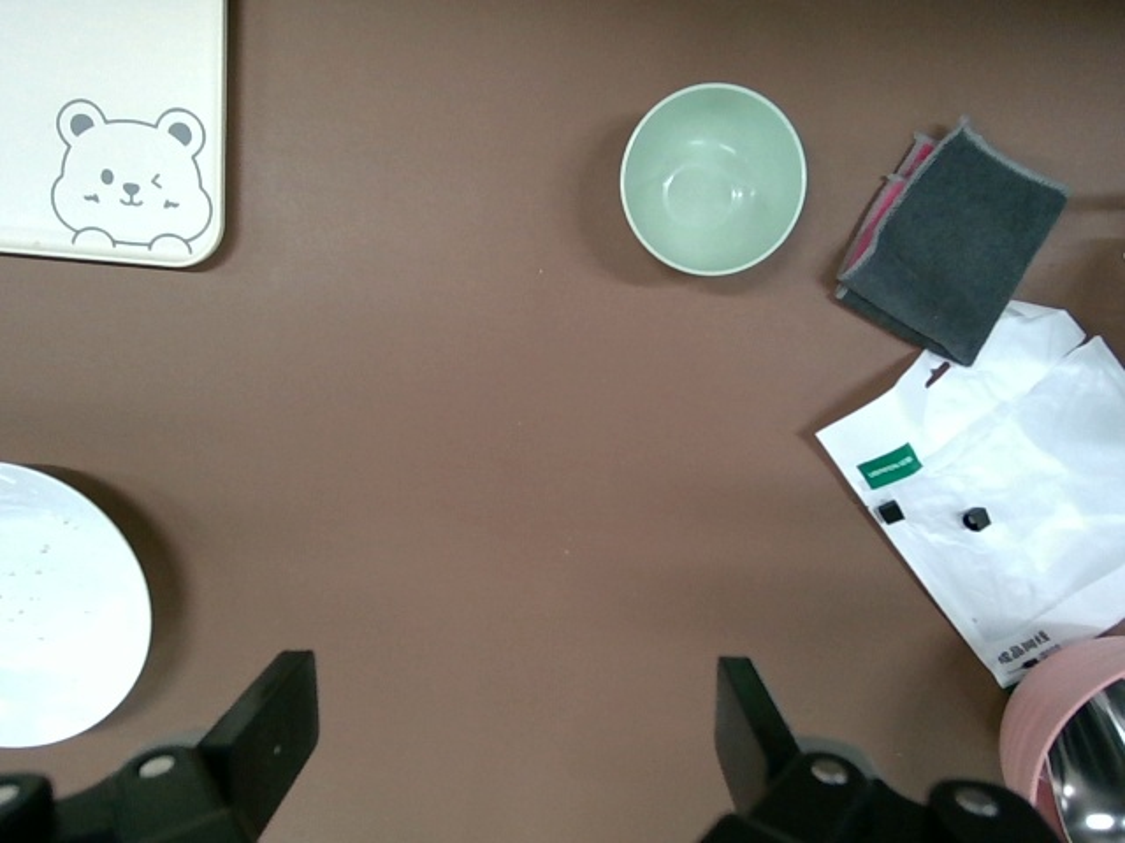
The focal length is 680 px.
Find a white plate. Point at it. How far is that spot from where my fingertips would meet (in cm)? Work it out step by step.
Where the fingertips would meet: at (522, 671), depth ≈ 16.4 cm
White plate: at (76, 610), depth ≈ 53.4 cm
Forward = object depth − fingertip depth = 53.4 − 16.4 = 37.0 cm
Right of the fingertips ≈ -37.8 cm
Down from the fingertips ≈ 8.8 cm
Total distance = √(forward² + right² + down²) = √(37.0² + (-37.8)² + 8.8²) = 53.6 cm
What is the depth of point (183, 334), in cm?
50.7
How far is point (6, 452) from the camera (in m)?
0.52
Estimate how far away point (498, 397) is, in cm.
51.5
